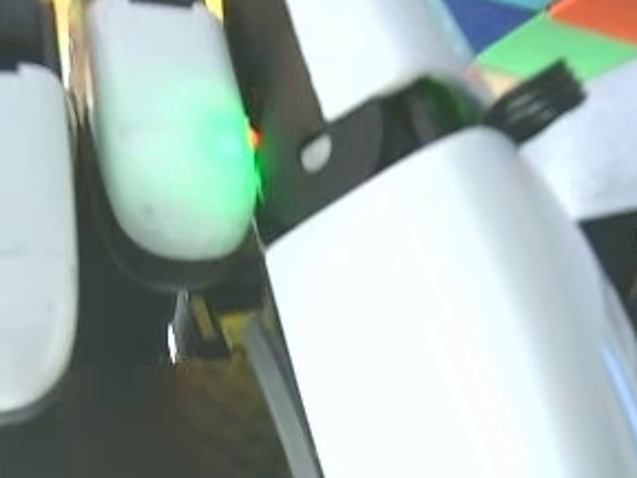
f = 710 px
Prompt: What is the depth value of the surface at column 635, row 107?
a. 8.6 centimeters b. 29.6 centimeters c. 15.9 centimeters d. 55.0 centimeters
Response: b

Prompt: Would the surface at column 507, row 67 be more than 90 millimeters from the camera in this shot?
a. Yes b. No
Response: a

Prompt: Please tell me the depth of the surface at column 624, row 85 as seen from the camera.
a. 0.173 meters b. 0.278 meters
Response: b

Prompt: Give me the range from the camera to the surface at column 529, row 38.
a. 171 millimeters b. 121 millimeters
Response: a

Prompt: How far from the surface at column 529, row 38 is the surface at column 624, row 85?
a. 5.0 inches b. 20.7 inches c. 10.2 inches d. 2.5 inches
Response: a

